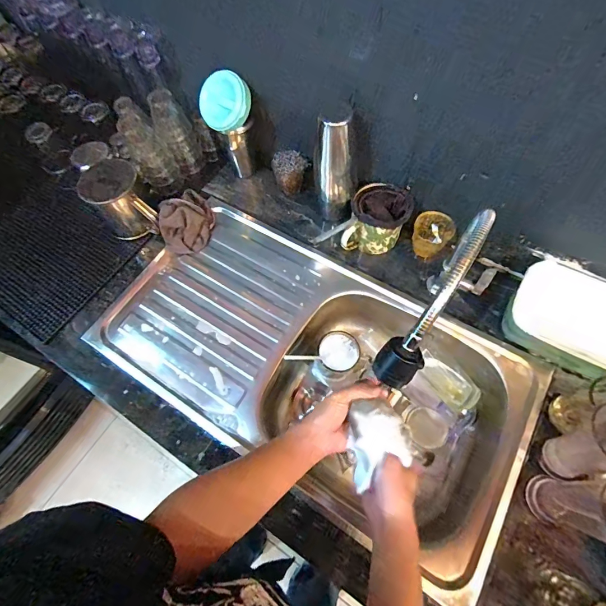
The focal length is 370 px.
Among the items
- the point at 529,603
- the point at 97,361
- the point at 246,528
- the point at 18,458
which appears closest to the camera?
the point at 246,528

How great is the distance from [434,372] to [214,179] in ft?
2.140

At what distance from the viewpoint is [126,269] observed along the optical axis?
763 millimetres

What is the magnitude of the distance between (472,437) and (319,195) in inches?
21.17

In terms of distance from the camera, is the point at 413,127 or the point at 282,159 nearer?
the point at 413,127

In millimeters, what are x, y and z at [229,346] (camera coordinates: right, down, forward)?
(-135, 79, 670)

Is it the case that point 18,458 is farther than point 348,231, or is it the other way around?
point 18,458

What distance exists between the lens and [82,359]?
0.672 meters

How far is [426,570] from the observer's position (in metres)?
0.541

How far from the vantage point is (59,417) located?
4.221 feet

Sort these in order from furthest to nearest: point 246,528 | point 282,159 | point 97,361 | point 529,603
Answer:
point 282,159 → point 97,361 → point 529,603 → point 246,528

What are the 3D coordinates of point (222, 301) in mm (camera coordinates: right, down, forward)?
(-162, -3, 725)

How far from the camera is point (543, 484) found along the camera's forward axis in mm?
549

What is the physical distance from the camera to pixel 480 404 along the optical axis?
2.323ft

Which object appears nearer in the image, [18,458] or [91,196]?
[91,196]

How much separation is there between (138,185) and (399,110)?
522 millimetres

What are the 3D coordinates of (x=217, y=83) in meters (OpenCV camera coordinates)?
(-0.165, -0.422, 0.680)

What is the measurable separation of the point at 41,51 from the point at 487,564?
4.404ft

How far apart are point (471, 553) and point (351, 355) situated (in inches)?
12.96

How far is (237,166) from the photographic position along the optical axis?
2.794ft

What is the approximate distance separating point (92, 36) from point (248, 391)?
86.0 centimetres

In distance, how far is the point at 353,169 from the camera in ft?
2.233

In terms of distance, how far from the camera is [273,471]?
473 mm
